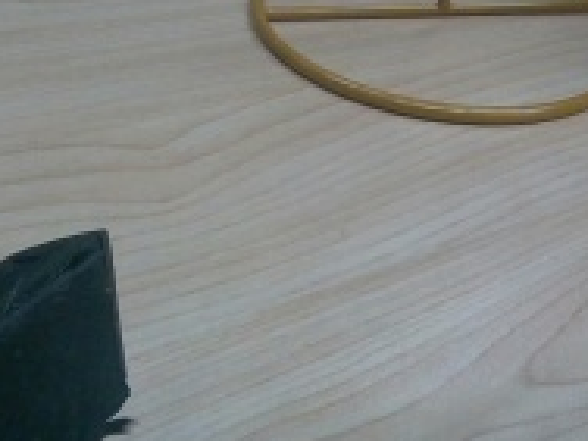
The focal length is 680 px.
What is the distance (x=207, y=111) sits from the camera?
231mm

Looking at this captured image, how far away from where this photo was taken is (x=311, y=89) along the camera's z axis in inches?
9.52

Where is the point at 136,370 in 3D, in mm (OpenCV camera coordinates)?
(-34, 34, 156)

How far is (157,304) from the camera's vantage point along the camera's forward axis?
6.70 inches

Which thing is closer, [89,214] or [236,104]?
[89,214]

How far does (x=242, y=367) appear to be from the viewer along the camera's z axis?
15.6cm

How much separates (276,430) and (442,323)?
49 mm

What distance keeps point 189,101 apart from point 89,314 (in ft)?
0.52

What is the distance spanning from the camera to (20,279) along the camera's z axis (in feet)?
0.26

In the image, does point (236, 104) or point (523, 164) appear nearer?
point (523, 164)

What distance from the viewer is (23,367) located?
2.89 inches

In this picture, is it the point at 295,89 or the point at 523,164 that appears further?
the point at 295,89

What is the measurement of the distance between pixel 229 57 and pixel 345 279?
0.382 feet

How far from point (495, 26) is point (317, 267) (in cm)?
16.0

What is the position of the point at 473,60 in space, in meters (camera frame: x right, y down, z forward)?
(0.070, -0.062, 0.258)

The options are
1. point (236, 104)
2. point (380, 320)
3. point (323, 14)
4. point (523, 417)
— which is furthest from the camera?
point (323, 14)

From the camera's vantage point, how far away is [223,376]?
154 millimetres

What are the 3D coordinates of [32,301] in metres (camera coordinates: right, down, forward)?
(-0.027, 0.009, 0.075)

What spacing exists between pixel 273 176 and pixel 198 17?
105mm

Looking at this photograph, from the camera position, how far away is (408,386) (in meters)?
0.15

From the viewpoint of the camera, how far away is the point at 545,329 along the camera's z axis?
0.535ft

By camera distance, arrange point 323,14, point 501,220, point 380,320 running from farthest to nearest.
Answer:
point 323,14 > point 501,220 > point 380,320

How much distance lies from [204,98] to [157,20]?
2.36 inches
